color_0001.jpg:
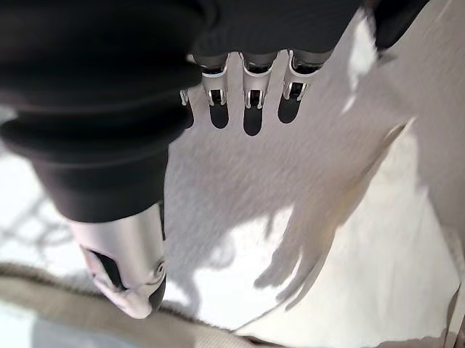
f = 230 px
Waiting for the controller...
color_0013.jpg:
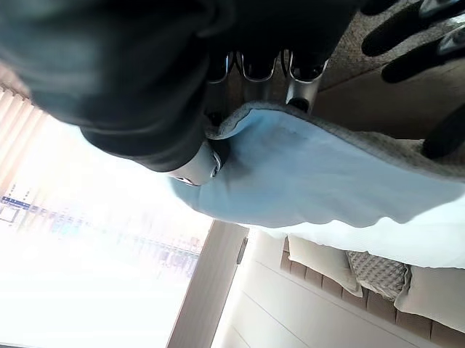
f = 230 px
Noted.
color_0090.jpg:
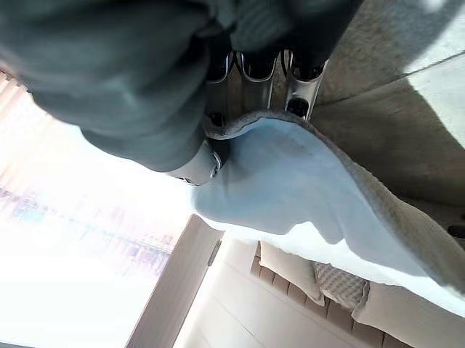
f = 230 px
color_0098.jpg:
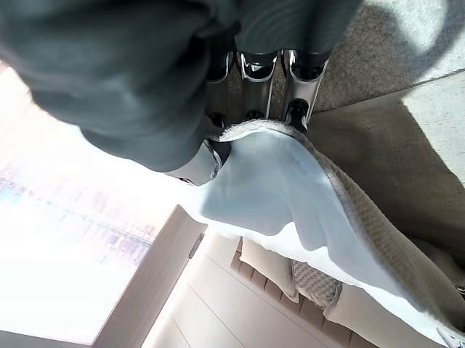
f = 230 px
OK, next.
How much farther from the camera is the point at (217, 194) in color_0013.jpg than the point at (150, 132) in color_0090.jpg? 8.3 centimeters
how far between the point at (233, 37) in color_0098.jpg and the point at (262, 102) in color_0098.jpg 5.2 centimeters
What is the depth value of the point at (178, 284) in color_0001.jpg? 24.1 centimeters
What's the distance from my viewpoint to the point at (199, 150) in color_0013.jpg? 9.3 centimeters
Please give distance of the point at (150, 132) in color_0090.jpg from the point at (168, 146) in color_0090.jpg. 1.0 centimeters
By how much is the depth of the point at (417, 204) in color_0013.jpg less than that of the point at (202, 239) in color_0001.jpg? 9.6 centimeters
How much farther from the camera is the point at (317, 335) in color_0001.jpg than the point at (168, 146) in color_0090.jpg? 23.1 centimeters
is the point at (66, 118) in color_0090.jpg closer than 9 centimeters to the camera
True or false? True
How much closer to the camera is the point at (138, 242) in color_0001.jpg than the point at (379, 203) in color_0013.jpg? 6.9 centimeters
